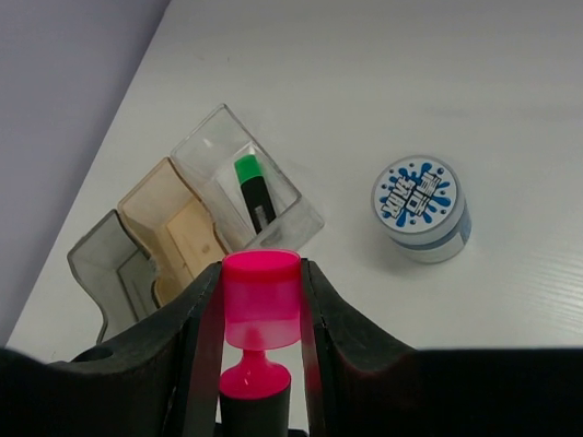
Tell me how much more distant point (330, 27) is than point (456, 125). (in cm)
11.7
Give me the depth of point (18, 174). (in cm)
56.3
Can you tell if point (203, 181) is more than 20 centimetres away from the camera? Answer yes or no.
Yes
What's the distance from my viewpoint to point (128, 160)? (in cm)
58.9
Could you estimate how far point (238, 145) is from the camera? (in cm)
49.2
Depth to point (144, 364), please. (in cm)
6.4
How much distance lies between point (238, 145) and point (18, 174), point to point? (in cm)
31.5
